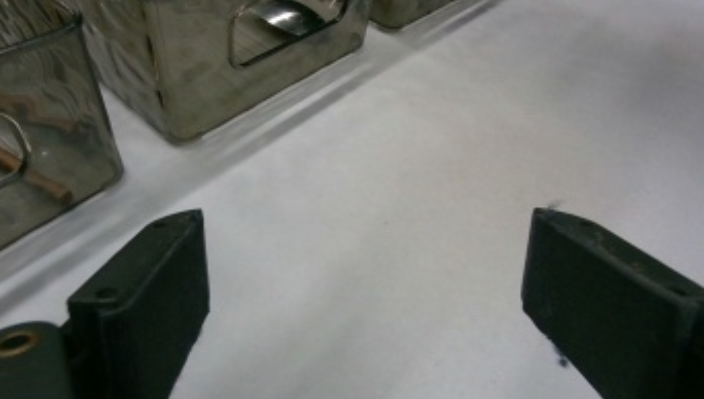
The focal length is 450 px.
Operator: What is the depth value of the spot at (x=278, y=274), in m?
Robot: 0.181 metres.
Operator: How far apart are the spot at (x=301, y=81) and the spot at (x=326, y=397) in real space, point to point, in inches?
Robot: 7.0 inches.
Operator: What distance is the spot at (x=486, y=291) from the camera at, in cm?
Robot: 19.3 centimetres.
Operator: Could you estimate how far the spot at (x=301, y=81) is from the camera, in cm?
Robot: 26.4 centimetres.
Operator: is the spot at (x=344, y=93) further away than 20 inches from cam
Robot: Nope.
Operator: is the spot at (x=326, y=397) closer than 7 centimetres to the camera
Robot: Nope.
